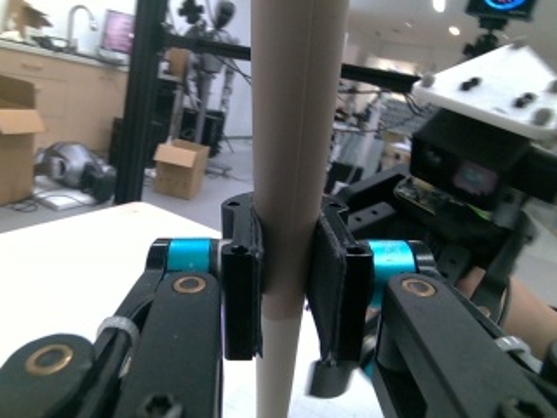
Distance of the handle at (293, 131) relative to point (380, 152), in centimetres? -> Roughly 395.2 centimetres.
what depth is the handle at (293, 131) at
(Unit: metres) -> Roughly 0.077 metres.
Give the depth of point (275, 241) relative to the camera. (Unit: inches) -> Roughly 3.5 inches.
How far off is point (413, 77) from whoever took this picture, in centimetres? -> Roughly 100.4 centimetres.
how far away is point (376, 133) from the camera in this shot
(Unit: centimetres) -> Roughly 375.3 centimetres.
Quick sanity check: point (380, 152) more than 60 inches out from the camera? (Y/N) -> Y.
